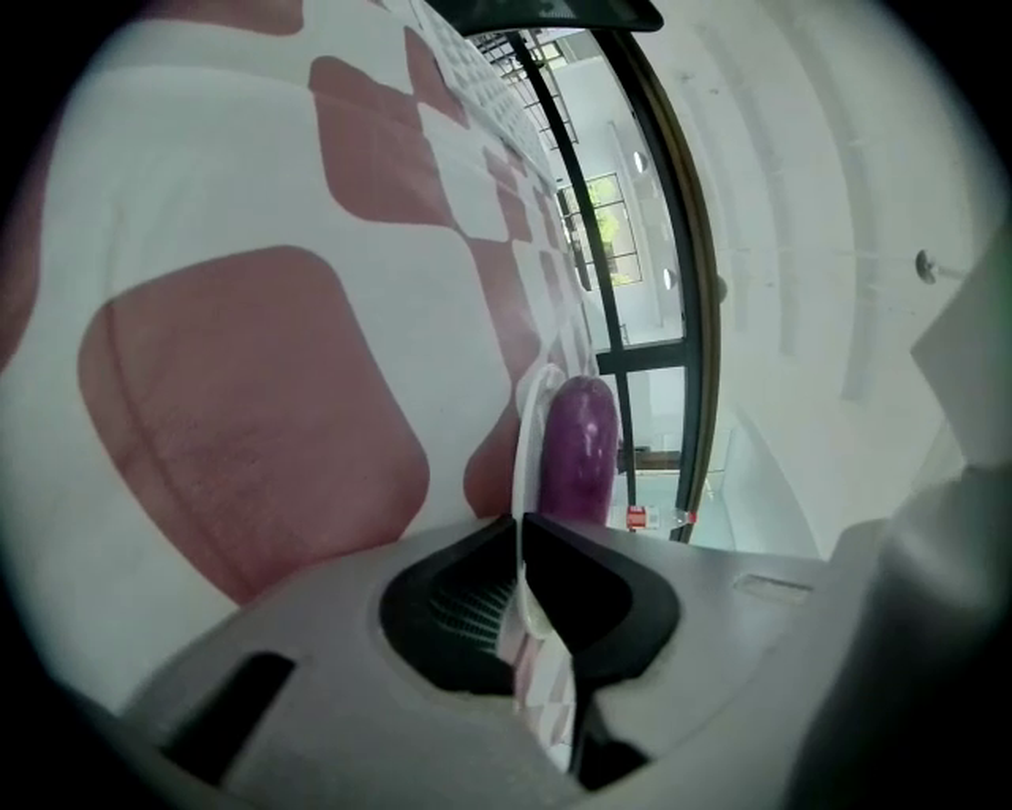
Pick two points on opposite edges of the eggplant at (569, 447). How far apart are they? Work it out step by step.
True size ≈ 4.4 cm
Opposite edges: (542, 444), (618, 454)
Size in the image = √((618 − 542)² + (454 − 444)²) = 77 px
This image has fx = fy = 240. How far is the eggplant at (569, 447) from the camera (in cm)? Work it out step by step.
Depth = focal length × true size ÷ size in the image = 240 × 4.4 ÷ 77 = 13.7 cm
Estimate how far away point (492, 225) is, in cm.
13.3
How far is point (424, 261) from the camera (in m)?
0.082
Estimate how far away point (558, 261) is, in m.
0.275
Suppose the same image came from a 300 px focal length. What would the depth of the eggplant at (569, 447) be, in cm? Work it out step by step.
Depth = focal length × true size ÷ size in the image = 300 × 4.4 ÷ 77 = 17.1 cm
